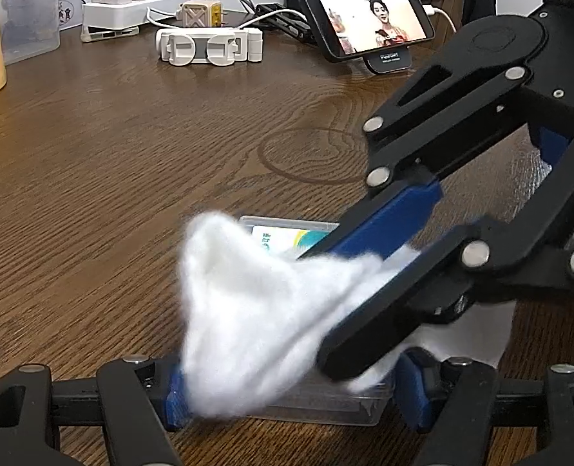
The depth offset of the point at (229, 42) relative to the point at (315, 465) is 29.8 cm.
The depth offset of the point at (85, 173) relative to the point at (211, 351) is 16.3 cm.
The depth offset of the point at (362, 14) relative to the point at (56, 251) is 20.8 cm.
The actual distance between the point at (85, 173) and the point at (8, 33) is close to 31.8 cm.
The range from the camera to the point at (8, 33) is 43.8 cm.
Taking depth into account, the point at (211, 351) and the point at (56, 251) are 14.0 cm apart.
The distance separating the point at (315, 465) and the point at (362, 14) is roughly 40.1 cm.
